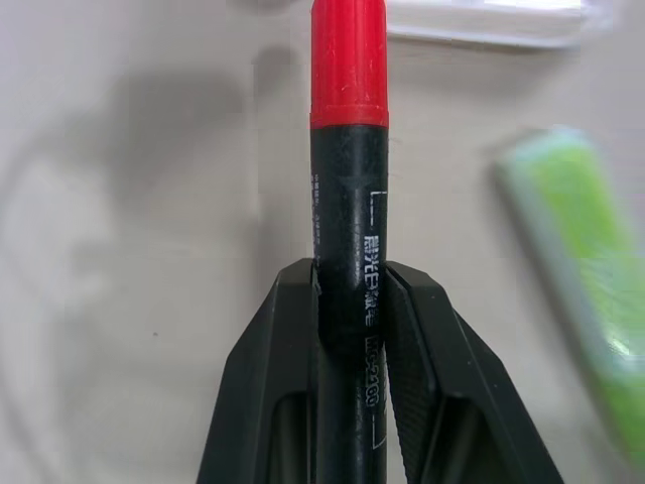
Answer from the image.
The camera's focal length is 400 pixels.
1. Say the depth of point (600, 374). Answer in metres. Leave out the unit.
0.14
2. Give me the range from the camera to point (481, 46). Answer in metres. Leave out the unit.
0.15
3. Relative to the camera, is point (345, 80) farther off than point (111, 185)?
No.
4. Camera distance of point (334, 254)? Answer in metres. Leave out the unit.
0.09
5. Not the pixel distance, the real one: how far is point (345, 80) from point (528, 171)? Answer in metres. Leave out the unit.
0.09
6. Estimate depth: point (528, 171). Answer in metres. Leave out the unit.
0.14
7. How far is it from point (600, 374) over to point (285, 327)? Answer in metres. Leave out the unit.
0.13
